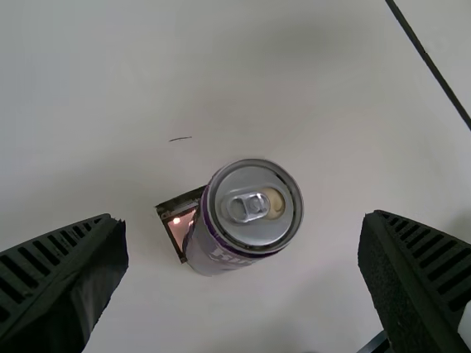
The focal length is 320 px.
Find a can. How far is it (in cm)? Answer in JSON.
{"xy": [249, 215], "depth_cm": 18.1}
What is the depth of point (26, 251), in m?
0.087
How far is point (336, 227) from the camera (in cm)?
36.1
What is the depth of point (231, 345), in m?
0.291
